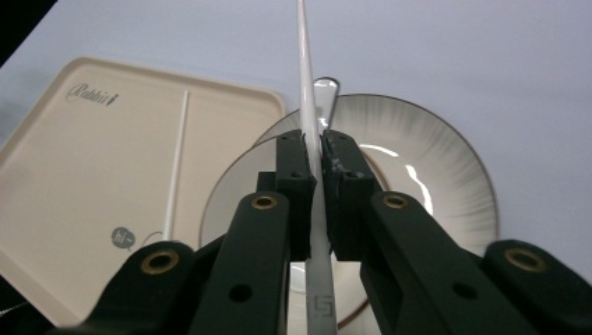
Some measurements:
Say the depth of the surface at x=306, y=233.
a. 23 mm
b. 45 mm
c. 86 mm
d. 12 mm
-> c.
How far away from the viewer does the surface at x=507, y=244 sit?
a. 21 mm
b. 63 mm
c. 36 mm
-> b.
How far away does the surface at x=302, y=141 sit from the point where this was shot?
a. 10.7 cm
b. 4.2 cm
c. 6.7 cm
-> a.
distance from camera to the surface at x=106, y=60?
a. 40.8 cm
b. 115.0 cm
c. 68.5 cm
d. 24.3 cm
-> a.
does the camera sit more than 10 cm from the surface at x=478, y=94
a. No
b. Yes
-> b.
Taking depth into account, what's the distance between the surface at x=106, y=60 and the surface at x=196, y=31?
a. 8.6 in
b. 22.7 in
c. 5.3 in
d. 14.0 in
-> c.
